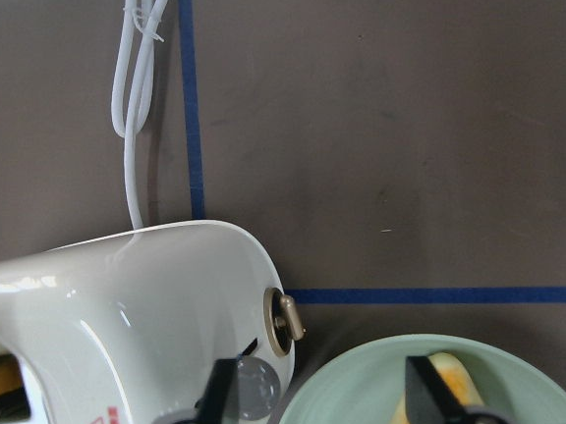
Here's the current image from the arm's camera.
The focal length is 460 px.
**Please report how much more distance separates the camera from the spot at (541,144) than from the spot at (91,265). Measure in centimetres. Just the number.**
9.2

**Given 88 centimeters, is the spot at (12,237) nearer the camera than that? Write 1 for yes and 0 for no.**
1

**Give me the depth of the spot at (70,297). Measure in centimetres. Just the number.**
15.7

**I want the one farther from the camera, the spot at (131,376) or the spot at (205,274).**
spot at (205,274)

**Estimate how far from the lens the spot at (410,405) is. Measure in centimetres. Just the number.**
14.6

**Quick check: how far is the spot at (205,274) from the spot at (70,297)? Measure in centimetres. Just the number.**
6.1

